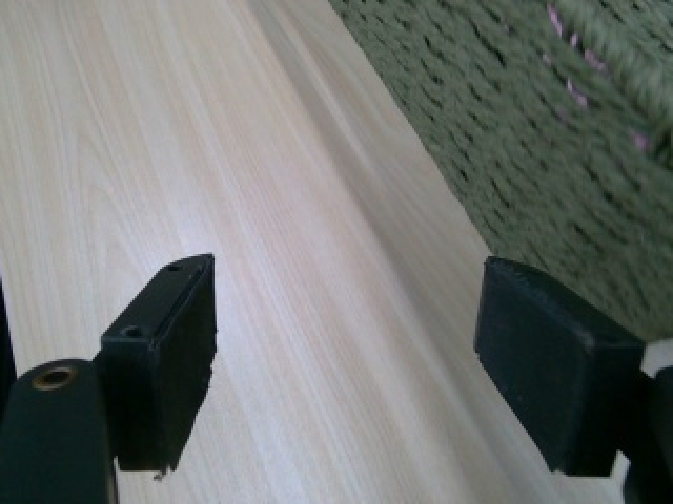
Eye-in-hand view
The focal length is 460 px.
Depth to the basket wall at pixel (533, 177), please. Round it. I'd estimate 15 cm.
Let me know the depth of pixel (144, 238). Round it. Roughly 24 cm.
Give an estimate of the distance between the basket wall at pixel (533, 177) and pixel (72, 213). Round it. Looks like 24 cm.
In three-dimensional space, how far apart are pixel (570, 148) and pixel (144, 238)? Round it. About 20 cm.
